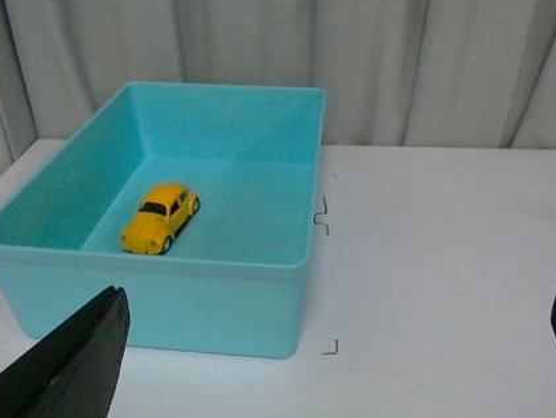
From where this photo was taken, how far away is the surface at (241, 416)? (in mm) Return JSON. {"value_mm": 369}
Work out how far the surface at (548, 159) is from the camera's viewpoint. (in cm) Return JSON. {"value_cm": 65.3}
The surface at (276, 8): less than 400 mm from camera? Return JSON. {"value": false}
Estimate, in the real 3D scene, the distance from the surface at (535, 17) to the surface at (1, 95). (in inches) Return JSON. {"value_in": 23.5}
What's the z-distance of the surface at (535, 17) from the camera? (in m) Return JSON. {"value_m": 0.547}
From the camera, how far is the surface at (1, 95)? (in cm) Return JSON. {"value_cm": 59.3}
